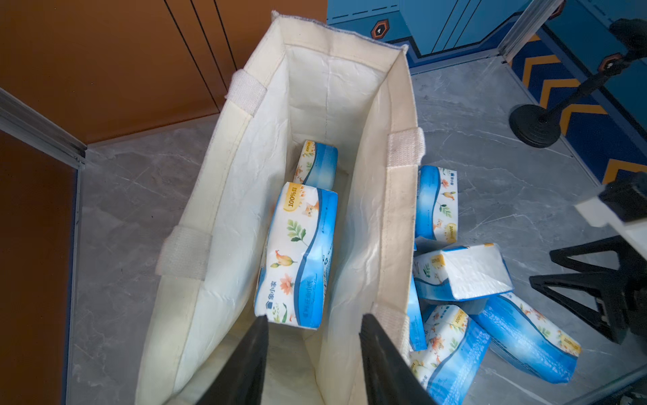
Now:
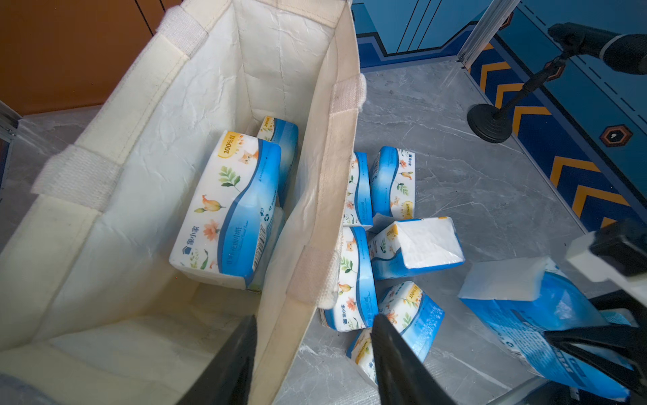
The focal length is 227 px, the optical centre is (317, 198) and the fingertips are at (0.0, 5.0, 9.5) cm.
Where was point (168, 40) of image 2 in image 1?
[236, 105]
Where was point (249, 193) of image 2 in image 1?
[315, 246]
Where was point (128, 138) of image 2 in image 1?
[213, 206]
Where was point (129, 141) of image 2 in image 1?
[214, 209]
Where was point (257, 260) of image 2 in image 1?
[324, 306]
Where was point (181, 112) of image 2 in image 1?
[247, 168]
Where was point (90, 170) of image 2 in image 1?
[192, 245]
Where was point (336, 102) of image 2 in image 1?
[394, 155]
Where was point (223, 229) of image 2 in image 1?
[297, 283]
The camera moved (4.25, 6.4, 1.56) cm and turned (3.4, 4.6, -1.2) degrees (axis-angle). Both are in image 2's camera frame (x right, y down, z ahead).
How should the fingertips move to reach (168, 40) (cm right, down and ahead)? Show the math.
Same point in image 1: (236, 105)
Lens distortion: small
Without the rotation = (236, 105) rotated by (-3.4, -4.6, 1.2) degrees = (219, 116)
Parallax in y = 116 − 40 = 76 px
Pixels from centre = 116 − 198 = -82 px
Depth = (focal length × move down − pixels from centre × move ahead) / parallax = (227 × 6.4 − (-82) × 1.56) / 76 = (1452.8 − (-127.92)) / 76 = 1580.72 / 76 = 20.8 cm
Right of the camera ≈ -13.7 cm
Down from the camera ≈ -13.6 cm
From the fingertips = (right, down, depth) − fingertips = (-13.7, -13.6, 20.8) − (0.0, 5.0, 9.5) = (-13.7, -18.6, 11.3) cm
Between the fingers? no
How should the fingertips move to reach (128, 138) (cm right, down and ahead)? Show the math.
Same point in image 1: (213, 206)
Lens distortion: small
Without the rotation = (213, 206) rotated by (-3.4, -4.6, 1.2) degrees = (189, 218)
Parallax in y = 218 − 138 = 80 px
Pixels from centre = 218 − 198 = 20 px
Depth = (focal length × move down − pixels from centre × move ahead) / parallax = (227 × 6.4 − 20 × 1.56) / 80 = (1452.8 − 31.2) / 80 = 1421.6 / 80 = 17.8 cm
Right of the camera ≈ -14.8 cm
Down from the camera ≈ -4.5 cm
From the fingertips = (right, down, depth) − fingertips = (-14.8, -4.5, 17.8) − (0.0, 5.0, 9.5) = (-14.8, -9.5, 8.3) cm
Between the fingers? no
